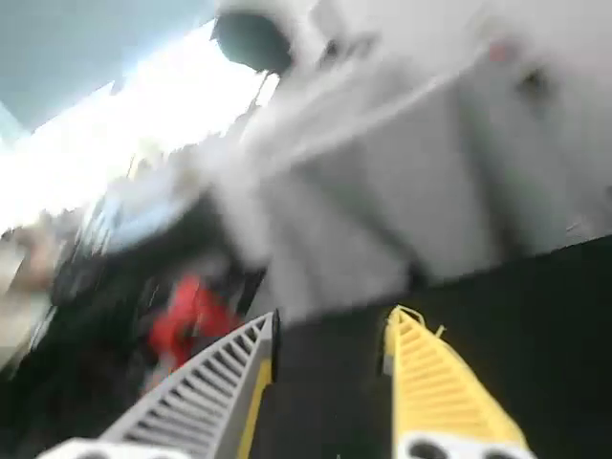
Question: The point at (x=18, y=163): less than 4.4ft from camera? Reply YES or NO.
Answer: NO

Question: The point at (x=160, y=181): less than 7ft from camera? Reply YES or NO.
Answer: NO

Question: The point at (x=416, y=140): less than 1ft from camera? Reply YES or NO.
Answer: NO

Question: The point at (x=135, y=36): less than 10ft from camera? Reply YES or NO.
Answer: YES

